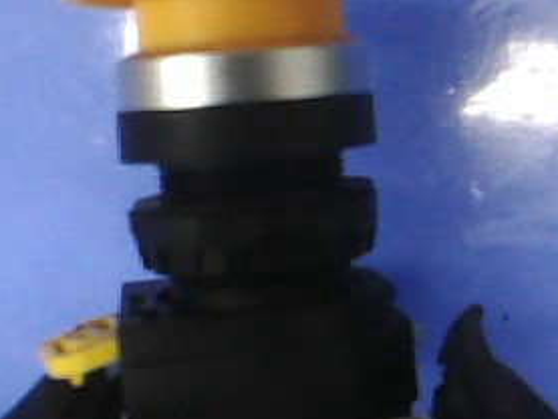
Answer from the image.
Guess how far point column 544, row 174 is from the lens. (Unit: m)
Looks like 0.144 meters.
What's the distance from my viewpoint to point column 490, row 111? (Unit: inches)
Estimated at 5.7 inches.
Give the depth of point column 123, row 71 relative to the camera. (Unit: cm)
About 10.8 centimeters.
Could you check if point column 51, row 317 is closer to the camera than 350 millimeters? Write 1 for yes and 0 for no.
1
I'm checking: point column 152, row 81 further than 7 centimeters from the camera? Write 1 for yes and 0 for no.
1
